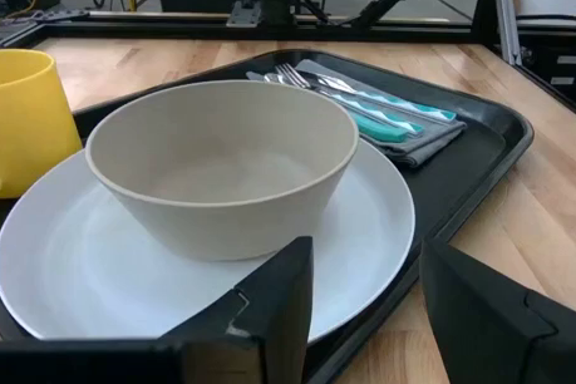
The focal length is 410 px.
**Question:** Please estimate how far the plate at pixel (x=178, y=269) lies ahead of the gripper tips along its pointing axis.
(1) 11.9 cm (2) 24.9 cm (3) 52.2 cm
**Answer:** (1) 11.9 cm

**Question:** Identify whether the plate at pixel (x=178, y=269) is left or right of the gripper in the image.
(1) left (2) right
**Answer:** (1) left

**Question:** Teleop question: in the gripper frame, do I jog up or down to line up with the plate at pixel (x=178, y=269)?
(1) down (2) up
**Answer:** (1) down

